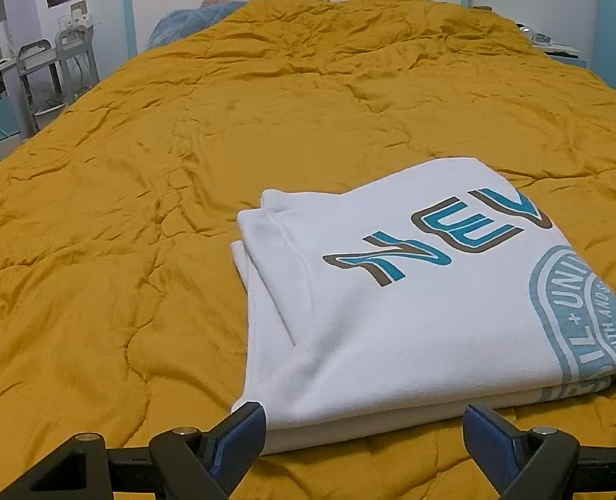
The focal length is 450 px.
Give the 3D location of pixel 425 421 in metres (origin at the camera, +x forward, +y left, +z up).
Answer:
(0.192, -0.054, -0.079)

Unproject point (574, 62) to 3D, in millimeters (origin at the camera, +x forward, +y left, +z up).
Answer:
(1649, -1162, 899)

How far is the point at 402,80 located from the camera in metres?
0.907

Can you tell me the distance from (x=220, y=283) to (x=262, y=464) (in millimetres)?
175

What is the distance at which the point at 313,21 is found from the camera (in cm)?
146.8

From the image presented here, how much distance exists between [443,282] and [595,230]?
205mm

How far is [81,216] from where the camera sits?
0.519 metres

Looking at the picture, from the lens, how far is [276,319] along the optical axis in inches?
10.06

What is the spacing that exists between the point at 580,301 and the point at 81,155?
0.828 metres

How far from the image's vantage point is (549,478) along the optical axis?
0.217 feet

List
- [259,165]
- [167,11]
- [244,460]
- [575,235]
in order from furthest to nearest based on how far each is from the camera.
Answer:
1. [167,11]
2. [259,165]
3. [575,235]
4. [244,460]

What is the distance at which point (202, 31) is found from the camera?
1.446 m

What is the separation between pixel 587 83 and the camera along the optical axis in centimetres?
93.4

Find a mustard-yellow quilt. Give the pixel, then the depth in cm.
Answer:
(133, 216), 49.8 cm

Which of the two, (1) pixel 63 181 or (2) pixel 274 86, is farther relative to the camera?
(2) pixel 274 86

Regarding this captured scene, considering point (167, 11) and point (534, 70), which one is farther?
point (167, 11)

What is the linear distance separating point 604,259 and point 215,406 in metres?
0.309

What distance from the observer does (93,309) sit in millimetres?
332
